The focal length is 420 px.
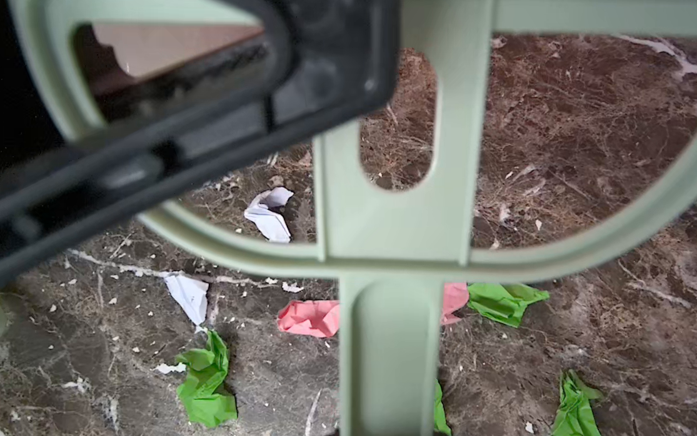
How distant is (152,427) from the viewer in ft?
1.338

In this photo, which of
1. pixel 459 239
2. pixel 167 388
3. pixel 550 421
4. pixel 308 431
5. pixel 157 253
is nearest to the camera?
pixel 459 239

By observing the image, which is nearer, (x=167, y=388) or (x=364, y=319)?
(x=364, y=319)

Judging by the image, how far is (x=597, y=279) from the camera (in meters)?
0.340

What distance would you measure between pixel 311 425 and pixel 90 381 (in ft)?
0.756

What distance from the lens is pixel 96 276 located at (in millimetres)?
461

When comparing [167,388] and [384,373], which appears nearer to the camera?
[384,373]

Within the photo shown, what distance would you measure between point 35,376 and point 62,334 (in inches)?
1.76

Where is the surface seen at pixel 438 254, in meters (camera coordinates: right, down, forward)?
(0.015, 0.006, 0.069)

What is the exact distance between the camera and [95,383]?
0.433 meters

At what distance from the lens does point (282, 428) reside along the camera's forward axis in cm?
37.8

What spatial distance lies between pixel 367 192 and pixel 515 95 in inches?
14.91

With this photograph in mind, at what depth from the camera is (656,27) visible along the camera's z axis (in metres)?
0.055

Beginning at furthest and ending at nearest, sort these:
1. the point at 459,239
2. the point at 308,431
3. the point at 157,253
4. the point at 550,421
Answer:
the point at 157,253 > the point at 308,431 > the point at 550,421 > the point at 459,239

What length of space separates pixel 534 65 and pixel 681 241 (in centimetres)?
19.6

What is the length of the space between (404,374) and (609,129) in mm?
381

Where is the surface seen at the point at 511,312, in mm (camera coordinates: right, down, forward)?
(134, 72, 335)

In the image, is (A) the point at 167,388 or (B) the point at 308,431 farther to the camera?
(A) the point at 167,388

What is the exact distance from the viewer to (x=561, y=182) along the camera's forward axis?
0.365m

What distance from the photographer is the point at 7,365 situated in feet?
1.515

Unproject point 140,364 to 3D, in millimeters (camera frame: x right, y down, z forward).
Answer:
(-200, 133, 426)

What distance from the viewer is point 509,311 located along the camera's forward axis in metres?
0.336

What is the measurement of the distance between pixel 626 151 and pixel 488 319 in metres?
0.188
